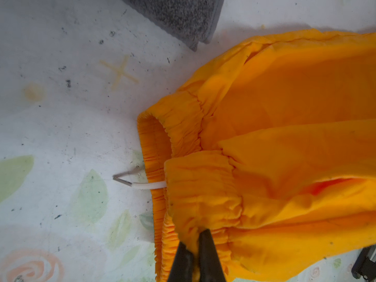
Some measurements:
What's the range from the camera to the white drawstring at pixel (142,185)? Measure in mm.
That's 165 mm.
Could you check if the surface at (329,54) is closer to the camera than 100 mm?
No.
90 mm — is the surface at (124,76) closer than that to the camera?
No.
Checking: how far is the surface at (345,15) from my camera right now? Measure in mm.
That's 270 mm.
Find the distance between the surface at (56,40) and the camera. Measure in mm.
Maybe 137 mm.
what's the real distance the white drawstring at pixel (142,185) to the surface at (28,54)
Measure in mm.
About 126 mm, straight-line.
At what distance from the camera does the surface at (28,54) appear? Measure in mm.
Maybe 132 mm.
